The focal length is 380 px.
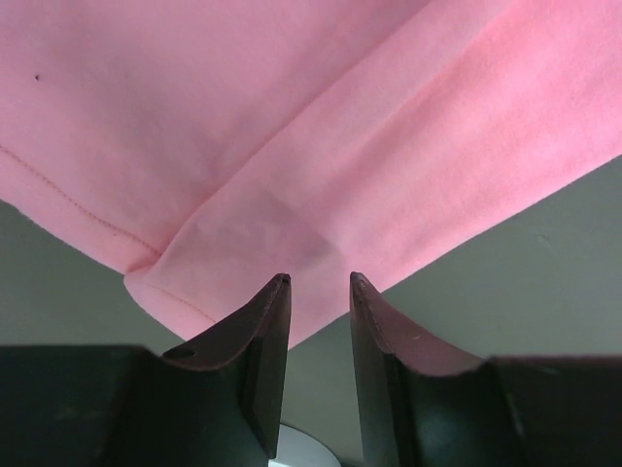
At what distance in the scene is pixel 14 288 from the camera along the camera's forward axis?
0.677ft

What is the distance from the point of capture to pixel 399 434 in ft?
0.198

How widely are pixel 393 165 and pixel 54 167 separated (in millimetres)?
133

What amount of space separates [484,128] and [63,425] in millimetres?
134

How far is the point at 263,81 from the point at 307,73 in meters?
0.015

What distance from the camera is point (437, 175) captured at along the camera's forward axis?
140 millimetres

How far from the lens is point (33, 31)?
0.124 metres

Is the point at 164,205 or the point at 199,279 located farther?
the point at 199,279

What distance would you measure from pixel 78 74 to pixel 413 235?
0.138 meters

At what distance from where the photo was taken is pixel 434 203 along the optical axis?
0.483 ft

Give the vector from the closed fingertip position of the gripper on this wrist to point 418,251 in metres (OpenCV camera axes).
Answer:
(0.043, -0.012, 0.013)

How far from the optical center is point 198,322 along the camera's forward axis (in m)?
0.196

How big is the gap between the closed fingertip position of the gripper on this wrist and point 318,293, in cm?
3.4

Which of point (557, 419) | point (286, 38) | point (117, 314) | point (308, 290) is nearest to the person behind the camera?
point (557, 419)

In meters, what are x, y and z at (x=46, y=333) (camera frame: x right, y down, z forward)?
(-0.164, 0.060, 0.228)

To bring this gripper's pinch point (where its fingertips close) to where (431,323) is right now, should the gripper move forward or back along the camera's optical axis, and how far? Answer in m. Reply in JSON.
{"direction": "forward", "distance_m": 0.040}

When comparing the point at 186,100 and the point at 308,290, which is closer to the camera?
the point at 186,100

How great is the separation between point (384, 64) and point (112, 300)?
0.180 m

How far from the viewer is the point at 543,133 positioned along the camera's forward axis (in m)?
0.126

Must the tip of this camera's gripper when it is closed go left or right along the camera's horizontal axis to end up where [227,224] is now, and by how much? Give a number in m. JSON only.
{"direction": "left", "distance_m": 0.039}

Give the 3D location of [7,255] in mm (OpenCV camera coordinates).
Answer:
(-157, 11, 191)

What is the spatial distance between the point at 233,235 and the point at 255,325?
8.0 centimetres

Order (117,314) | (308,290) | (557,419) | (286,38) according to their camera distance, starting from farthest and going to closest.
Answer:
1. (117,314)
2. (308,290)
3. (286,38)
4. (557,419)

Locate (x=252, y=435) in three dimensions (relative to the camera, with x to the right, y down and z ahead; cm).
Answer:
(-1.2, 3.7, 7.0)

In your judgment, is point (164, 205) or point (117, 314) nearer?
point (164, 205)

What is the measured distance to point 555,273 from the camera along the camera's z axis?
164mm

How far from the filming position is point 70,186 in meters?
0.154
